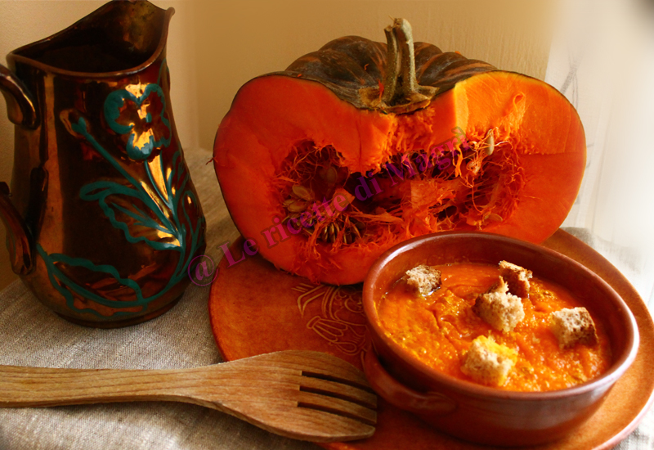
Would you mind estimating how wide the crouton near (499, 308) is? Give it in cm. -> It's about 1.9 cm across.
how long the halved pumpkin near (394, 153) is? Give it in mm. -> Around 223 mm, longest side.
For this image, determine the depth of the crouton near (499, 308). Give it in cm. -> 41.1 cm.
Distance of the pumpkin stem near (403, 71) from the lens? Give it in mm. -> I'd say 462 mm.
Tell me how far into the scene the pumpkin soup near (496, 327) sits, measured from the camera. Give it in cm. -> Depth: 41.6 cm.
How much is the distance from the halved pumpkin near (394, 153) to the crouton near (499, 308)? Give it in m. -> ~0.112 m
